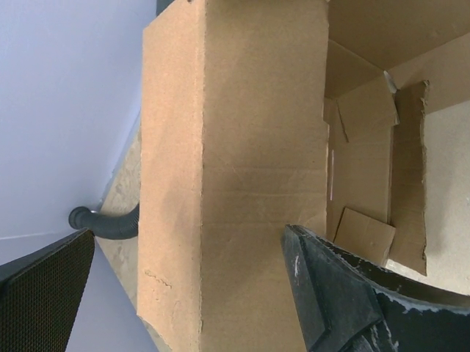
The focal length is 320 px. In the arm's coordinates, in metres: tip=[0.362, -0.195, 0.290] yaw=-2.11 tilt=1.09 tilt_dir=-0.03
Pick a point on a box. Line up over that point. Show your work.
Box: at (283, 133)
Spot straight below the gripper: (192, 230)
Gap right in the image ≈ 0.033 m
Gap up in the image ≈ 0.046 m
Image right, in the arm's axes = (cos(yaw), sin(yaw)) = (cos(-2.11), sin(-2.11)) = (-0.513, -0.858)
Image up, in the arm's axes = (-sin(yaw), cos(yaw)) = (0.858, -0.513)
Move = gap right * image right + gap up * image up = 0.033 * (-0.513, -0.858) + 0.046 * (0.858, -0.513) = (0.023, -0.052) m
New position = tip + move = (0.362, -0.195) + (0.023, -0.052) = (0.385, -0.247) m
Distance to move = sqrt(0.023^2 + (-0.052)^2) = 0.057 m
Lined up to begin with (within 0.02 m)? 0.057 >= 0.02, so no
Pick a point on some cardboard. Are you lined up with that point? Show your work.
Cardboard: at (366, 235)
Spot straight below the gripper: (192, 230)
Gap right in the image ≈ 0.001 m
Gap up in the image ≈ -0.029 m
Image right, in the arm's axes = (cos(yaw), sin(yaw)) = (cos(-2.11), sin(-2.11)) = (-0.513, -0.858)
Image up, in the arm's axes = (-sin(yaw), cos(yaw)) = (0.858, -0.513)
Move = gap right * image right + gap up * image up = 0.001 * (-0.513, -0.858) + (-0.029) * (0.858, -0.513) = (-0.025, 0.014) m
New position = tip + move = (0.362, -0.195) + (-0.025, 0.014) = (0.337, -0.181) m
Distance to move = sqrt((-0.025)^2 + 0.014^2) = 0.029 m
Lined up (within 0.02 m)? 0.029 >= 0.02, so no
